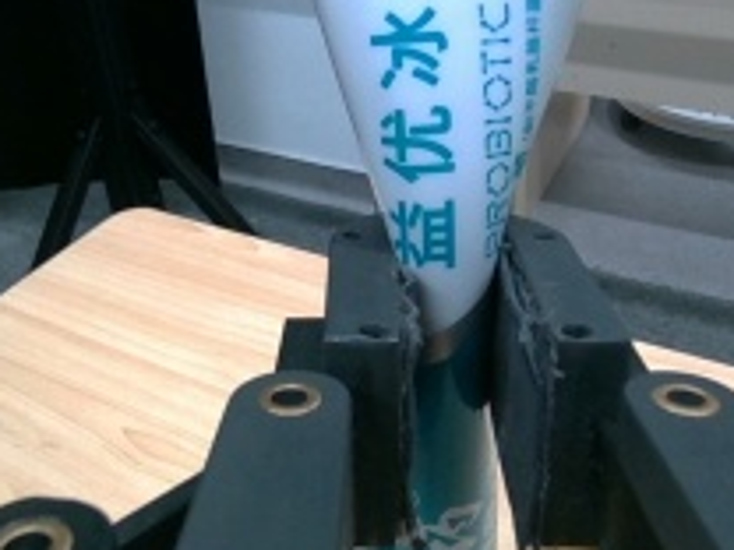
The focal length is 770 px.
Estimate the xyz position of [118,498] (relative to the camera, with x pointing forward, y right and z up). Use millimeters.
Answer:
(379, -120, -108)

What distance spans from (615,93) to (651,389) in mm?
1421

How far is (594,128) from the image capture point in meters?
2.003

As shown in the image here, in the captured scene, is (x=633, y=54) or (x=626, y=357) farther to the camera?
(x=633, y=54)

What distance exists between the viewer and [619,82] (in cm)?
136.9

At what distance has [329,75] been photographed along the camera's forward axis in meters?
1.613

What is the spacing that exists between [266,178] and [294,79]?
27.4 cm

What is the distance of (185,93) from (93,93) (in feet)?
0.700

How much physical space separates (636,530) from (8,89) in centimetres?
157.5

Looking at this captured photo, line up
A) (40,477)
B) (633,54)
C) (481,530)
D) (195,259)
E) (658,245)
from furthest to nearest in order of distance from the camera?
(658,245)
(633,54)
(195,259)
(40,477)
(481,530)

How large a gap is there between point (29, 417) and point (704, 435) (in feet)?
1.394

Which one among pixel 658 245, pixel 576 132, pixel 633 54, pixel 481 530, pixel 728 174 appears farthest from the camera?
pixel 576 132

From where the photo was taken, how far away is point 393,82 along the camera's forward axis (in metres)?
0.078

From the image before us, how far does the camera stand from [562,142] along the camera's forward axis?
1838mm

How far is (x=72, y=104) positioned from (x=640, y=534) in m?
1.678

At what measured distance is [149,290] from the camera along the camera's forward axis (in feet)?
1.686

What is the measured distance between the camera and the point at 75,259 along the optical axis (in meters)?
0.549

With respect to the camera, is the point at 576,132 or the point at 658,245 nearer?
the point at 658,245

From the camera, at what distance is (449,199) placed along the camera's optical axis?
84 mm

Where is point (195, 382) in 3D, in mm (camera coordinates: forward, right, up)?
(442, -97, -61)

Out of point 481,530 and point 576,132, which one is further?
point 576,132

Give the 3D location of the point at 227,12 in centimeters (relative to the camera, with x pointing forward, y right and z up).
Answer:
(163.2, -30.1, 57.0)

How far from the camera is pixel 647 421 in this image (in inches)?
2.64
